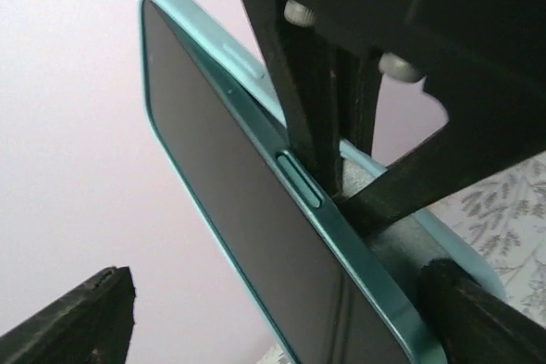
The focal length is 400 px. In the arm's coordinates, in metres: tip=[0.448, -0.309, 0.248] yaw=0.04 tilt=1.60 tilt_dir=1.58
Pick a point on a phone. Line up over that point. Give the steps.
Phone: pixel (339, 311)
Going straight down, the gripper lands at: (334, 331)
Error right in the image ≈ 0.004 m
Error up in the image ≈ 0.002 m
Image right, in the arm's axes = (cos(yaw), sin(yaw)) = (cos(0.04), sin(0.04)) = (0.999, 0.040)
Image up, in the arm's axes = (-sin(yaw), cos(yaw)) = (-0.040, 0.999)
Move = error right * image right + error up * image up = 0.004 * (0.999, 0.040) + 0.002 * (-0.040, 0.999) = (0.004, 0.002) m
New position = tip + move = (0.448, -0.309) + (0.004, 0.002) = (0.452, -0.307) m
Length of the move = sqrt(0.004^2 + 0.002^2) = 0.004 m
Lined up before moving (within 0.02 m)? 0.004 < 0.02, so yes
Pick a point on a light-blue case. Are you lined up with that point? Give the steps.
Light-blue case: pixel (404, 322)
Going straight down, the gripper lands at: (334, 331)
Error right in the image ≈ 0.020 m
Error up in the image ≈ -0.013 m (measured parallel to the ground, though from here the point appears above the landing spot)
Image right, in the arm's axes = (cos(yaw), sin(yaw)) = (cos(0.04), sin(0.04)) = (0.999, 0.040)
Image up, in the arm's axes = (-sin(yaw), cos(yaw)) = (-0.040, 0.999)
Move = error right * image right + error up * image up = 0.020 * (0.999, 0.040) + (-0.013) * (-0.040, 0.999) = (0.021, -0.012) m
New position = tip + move = (0.448, -0.309) + (0.021, -0.012) = (0.469, -0.321) m
Length of the move = sqrt(0.021^2 + (-0.012)^2) = 0.024 m
Lined up (within 0.02 m)? 0.024 >= 0.02, so no
